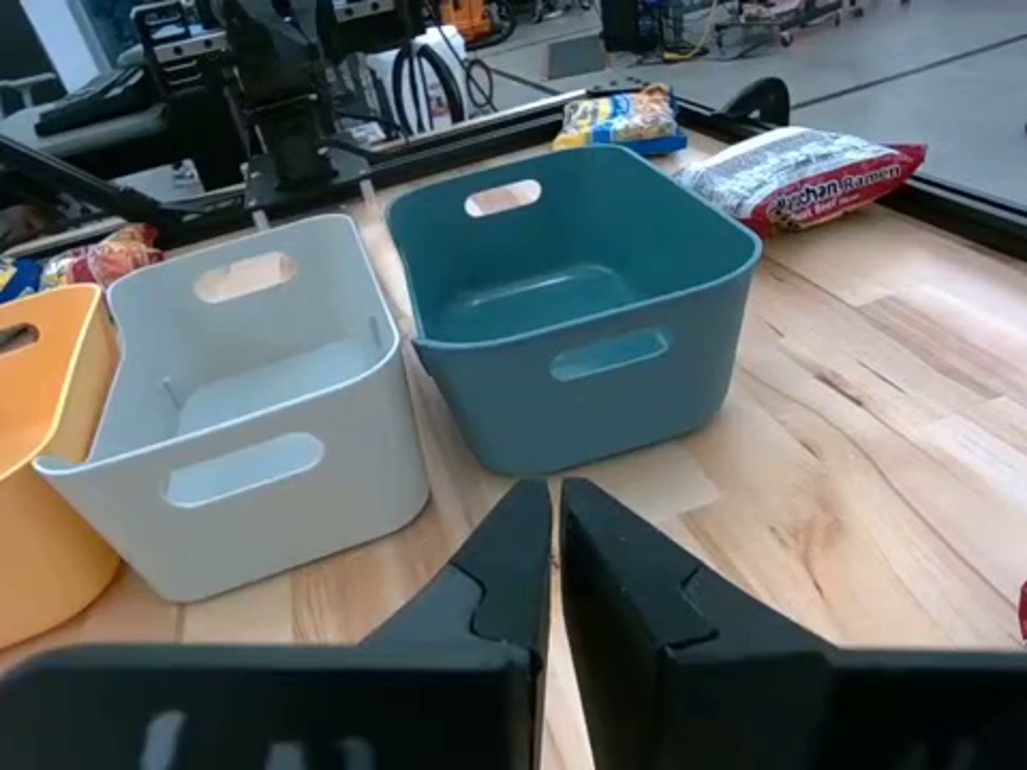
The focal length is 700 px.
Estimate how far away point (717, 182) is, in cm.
44.3
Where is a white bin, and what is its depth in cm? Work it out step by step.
Pixel: (234, 448)
Endpoints: (44, 476), (401, 357)
Apparent size = √((401 − 44)² + (476 − 357)²) = 376 px
Physical size ≈ 12.5 cm
Distance from the camera = focal length × physical size ÷ apparent size = 700 × 12.5 ÷ 376 = 23.3 cm
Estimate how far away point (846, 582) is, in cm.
24.4
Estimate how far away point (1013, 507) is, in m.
0.255
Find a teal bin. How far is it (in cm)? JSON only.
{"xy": [580, 287], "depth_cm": 45.0}
